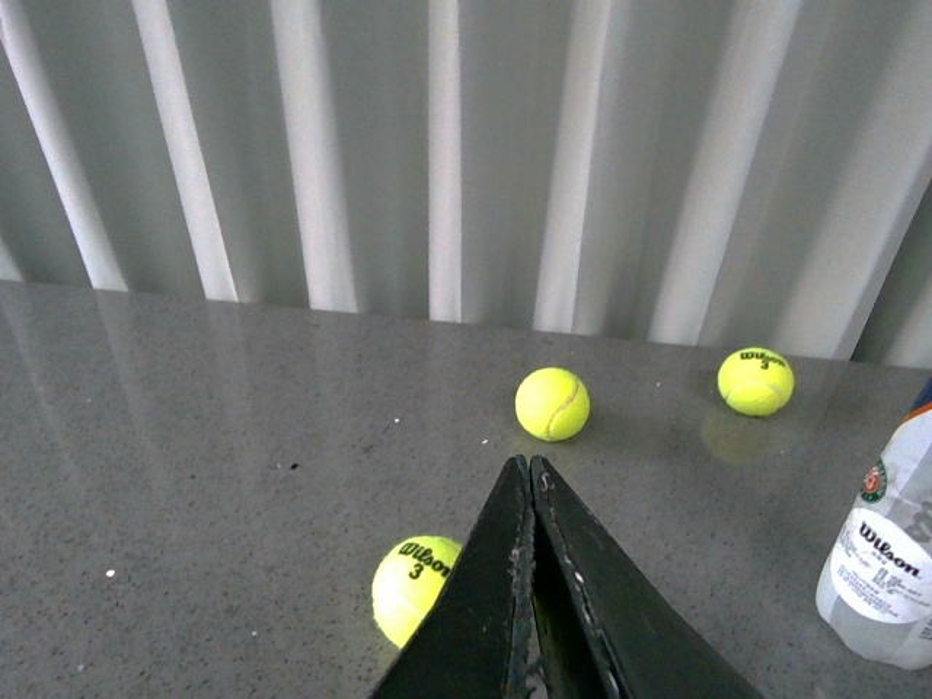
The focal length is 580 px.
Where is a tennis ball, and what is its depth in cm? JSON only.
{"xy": [551, 399], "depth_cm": 51.1}
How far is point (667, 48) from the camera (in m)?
0.552
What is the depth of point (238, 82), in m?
0.629
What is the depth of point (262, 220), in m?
0.725
